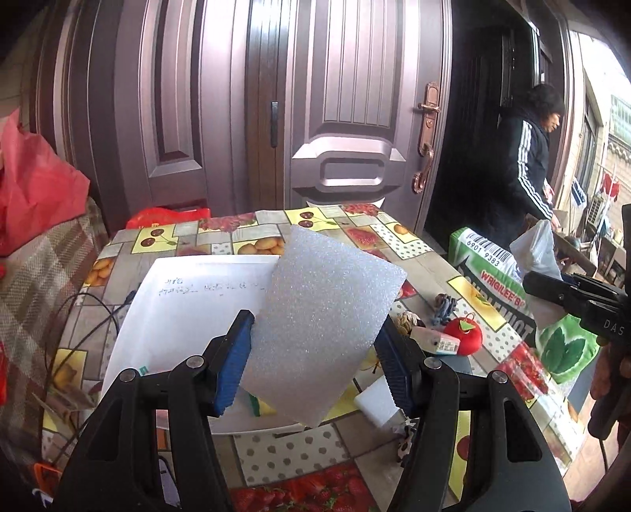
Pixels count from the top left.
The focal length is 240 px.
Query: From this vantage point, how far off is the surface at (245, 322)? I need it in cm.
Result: about 10 cm
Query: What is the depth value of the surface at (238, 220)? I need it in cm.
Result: about 62 cm
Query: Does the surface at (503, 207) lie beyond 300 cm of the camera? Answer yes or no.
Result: no
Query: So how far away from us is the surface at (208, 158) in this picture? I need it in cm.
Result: about 75 cm
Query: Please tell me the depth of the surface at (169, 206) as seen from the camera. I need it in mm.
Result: about 804 mm
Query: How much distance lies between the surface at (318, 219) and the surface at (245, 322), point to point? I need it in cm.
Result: about 58 cm
